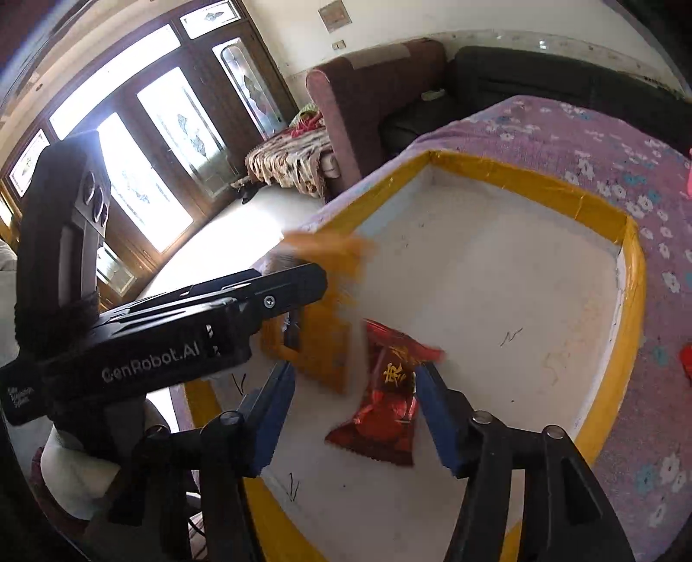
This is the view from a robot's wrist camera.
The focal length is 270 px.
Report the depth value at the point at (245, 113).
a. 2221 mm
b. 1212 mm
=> a
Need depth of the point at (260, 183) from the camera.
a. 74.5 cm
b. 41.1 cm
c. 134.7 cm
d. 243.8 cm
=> d
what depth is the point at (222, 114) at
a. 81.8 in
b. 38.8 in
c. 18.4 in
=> a
